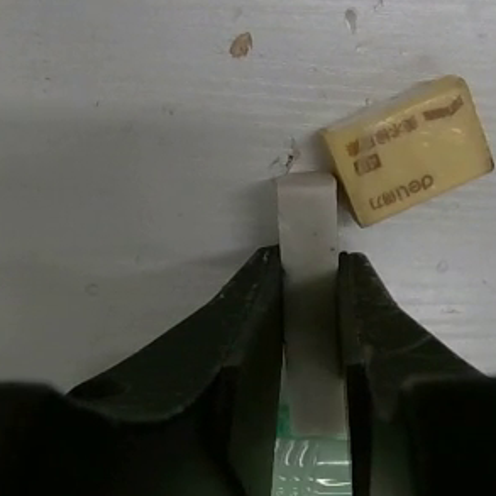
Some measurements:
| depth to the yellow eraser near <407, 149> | 14 cm |
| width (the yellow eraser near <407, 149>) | 2 cm |
